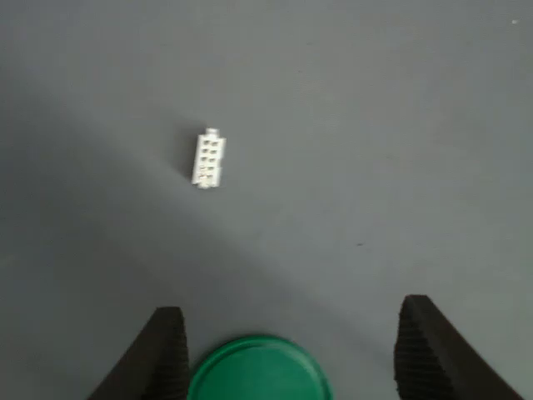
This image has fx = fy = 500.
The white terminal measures 1.2 centimetres across.
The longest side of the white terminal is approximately 3.0 centimetres.
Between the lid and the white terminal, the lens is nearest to the white terminal.
